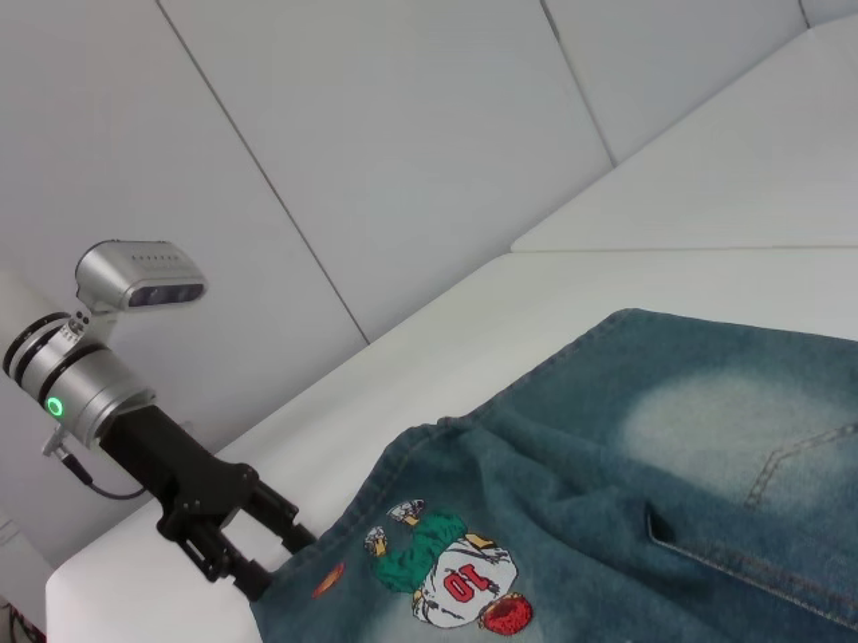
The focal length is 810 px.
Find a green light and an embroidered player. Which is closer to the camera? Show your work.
Green light: pixel (51, 402), depth ≈ 54.9 cm
Embroidered player: pixel (457, 575), depth ≈ 44.7 cm
Depths: 44.7 < 54.9
Closer: embroidered player
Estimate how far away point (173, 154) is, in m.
0.80
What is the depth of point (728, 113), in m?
0.98
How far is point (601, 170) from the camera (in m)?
1.01
